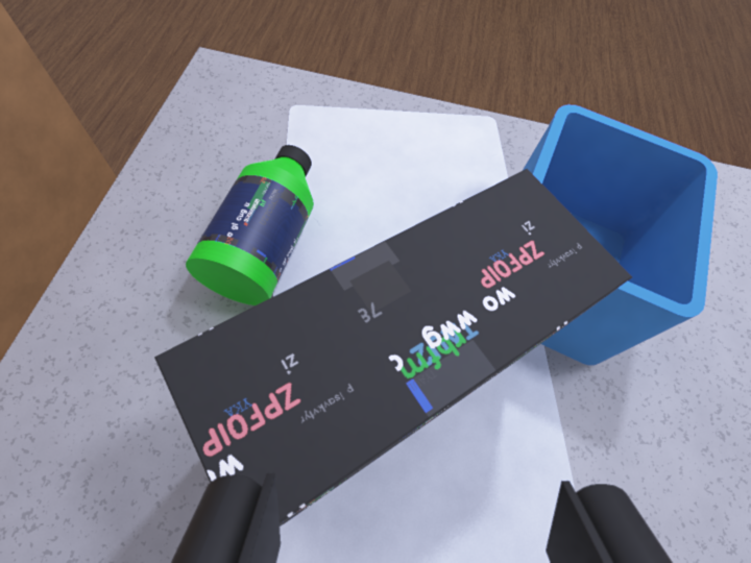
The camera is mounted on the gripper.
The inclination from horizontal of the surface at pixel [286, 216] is 48 deg.
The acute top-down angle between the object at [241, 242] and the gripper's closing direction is 74 deg.
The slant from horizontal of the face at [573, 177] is 90 deg.
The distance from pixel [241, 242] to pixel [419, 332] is 167 millimeters.
